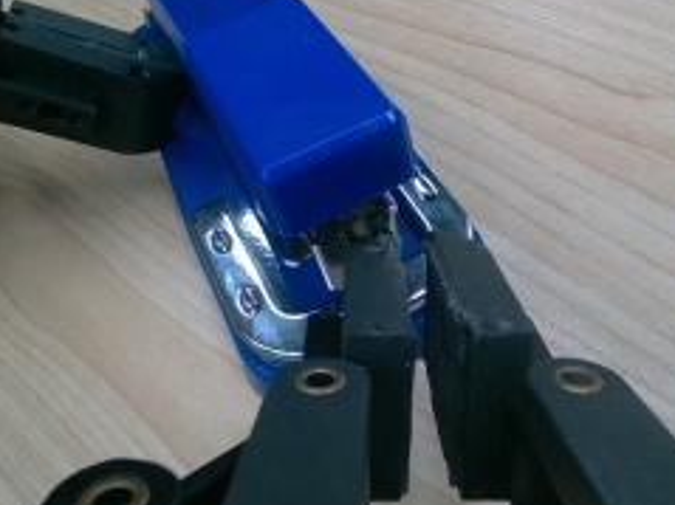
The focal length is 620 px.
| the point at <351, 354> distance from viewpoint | 7.4 centimetres |
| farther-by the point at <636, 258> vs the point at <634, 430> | 7.3 centimetres |
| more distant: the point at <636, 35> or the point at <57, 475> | The point at <636, 35> |
